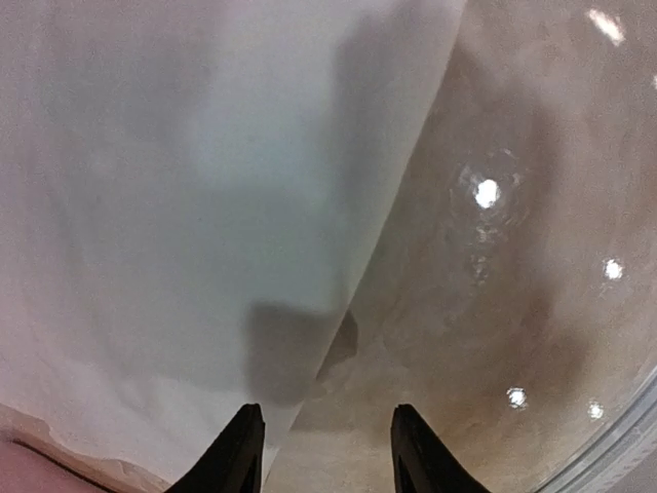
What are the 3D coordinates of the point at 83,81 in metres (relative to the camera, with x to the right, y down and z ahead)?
(-0.074, -0.049, 0.081)

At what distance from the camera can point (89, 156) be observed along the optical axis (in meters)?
0.091

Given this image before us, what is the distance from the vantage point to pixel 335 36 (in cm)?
7.8

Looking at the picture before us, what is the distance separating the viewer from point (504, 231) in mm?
98

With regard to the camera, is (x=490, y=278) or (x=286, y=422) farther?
(x=286, y=422)

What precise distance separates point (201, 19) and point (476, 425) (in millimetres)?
187

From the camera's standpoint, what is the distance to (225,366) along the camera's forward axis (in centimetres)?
12.3

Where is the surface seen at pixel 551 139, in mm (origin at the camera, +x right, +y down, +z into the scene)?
(67, -30, 86)

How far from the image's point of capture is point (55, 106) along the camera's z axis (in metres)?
0.084

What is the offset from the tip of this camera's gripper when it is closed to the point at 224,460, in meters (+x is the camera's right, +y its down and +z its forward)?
(-0.022, -0.005, -0.029)

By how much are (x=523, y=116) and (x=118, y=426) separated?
0.227m

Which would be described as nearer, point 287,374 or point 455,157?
point 455,157

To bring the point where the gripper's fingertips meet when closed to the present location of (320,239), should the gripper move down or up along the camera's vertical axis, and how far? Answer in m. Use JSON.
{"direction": "up", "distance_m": 0.053}

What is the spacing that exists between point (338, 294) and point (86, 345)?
4.52 inches

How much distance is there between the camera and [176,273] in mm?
107

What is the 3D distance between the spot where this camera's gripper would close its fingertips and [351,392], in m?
0.036

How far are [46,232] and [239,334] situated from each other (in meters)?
0.085

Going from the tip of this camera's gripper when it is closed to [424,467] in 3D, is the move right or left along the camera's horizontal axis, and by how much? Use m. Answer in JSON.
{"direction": "right", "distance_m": 0.020}

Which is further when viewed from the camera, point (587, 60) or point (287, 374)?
point (287, 374)

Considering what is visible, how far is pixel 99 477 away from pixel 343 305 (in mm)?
248

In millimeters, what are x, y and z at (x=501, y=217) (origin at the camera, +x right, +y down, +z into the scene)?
(53, -7, 96)

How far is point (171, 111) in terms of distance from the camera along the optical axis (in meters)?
0.086

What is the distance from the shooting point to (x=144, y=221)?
10.0 centimetres

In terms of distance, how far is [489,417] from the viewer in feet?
0.439

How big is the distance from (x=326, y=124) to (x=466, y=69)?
41mm

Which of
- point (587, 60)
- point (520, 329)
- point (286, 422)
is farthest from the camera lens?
point (286, 422)

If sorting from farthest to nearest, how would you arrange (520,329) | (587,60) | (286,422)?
(286,422)
(520,329)
(587,60)
